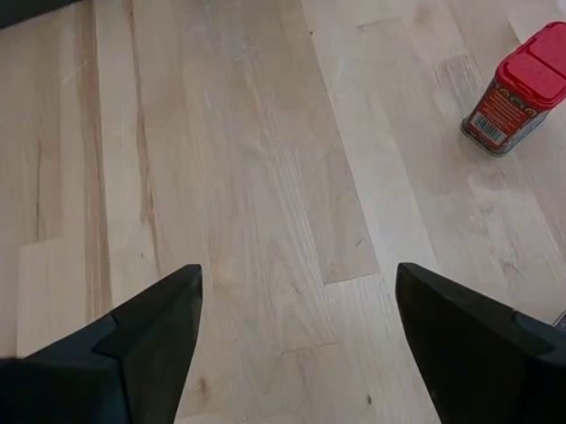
> What depth does the camera see the red-lidded spice box near (551, 64) at? I need it in cm.
26.3 cm
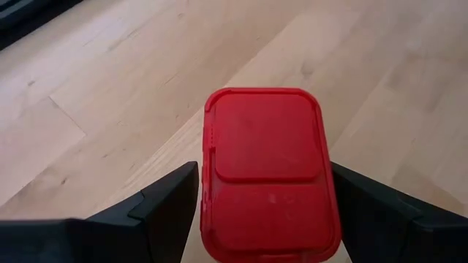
> What depth does the camera see the red box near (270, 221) at? I need it in cm.
7.5 cm
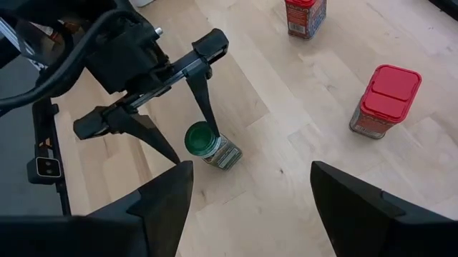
> What depth does the camera see the green-lidded spice jar at? I need it in cm.
28.3 cm
